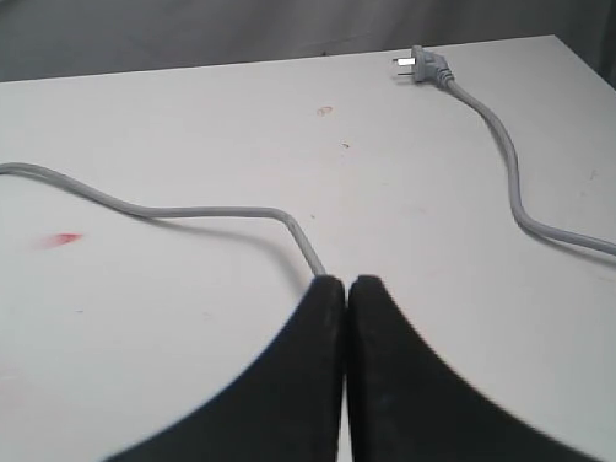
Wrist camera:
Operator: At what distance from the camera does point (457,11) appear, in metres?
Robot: Maybe 0.942 m.
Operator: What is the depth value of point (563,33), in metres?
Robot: Maybe 0.965 m.
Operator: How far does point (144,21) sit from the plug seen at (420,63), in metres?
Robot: I get 0.503 m.
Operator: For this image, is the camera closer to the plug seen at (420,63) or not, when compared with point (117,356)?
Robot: no
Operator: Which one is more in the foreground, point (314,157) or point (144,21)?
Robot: Point (314,157) is in front.
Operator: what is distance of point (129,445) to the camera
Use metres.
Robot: Maybe 0.311 m.
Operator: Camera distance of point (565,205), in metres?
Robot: 0.427 m from the camera.
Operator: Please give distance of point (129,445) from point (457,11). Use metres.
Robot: roughly 0.843 m
